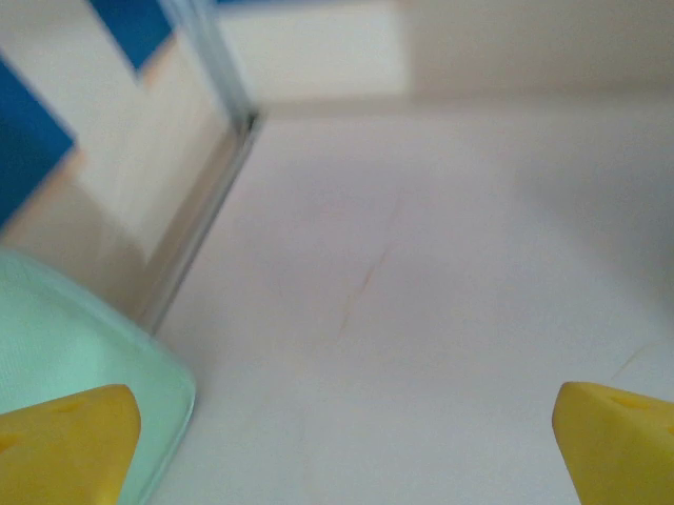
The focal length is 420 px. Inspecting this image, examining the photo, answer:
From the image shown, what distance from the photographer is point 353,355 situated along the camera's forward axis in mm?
341

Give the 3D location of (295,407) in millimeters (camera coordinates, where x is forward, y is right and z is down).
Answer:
(324, -33, 122)

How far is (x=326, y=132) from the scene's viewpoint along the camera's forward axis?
0.540 metres

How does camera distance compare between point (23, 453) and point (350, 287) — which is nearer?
point (23, 453)

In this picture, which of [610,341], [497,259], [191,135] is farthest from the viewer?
[191,135]

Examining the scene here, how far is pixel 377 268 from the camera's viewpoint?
0.388 meters

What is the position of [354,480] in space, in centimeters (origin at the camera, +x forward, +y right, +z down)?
(28.4, 1.2, 15.8)

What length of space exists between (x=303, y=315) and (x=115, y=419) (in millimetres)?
289

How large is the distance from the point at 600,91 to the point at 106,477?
56.9 cm

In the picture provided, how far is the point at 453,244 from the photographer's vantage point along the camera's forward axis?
0.386 meters

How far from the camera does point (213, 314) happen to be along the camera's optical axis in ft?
1.301

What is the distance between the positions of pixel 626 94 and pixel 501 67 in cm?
13.9

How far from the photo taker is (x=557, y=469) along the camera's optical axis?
0.262 meters

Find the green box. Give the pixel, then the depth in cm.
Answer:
(63, 347), 21.9 cm

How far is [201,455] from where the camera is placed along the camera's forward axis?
31.7 centimetres

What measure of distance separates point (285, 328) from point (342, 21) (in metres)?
0.365

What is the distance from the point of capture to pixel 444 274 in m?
0.368

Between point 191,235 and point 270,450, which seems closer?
point 270,450
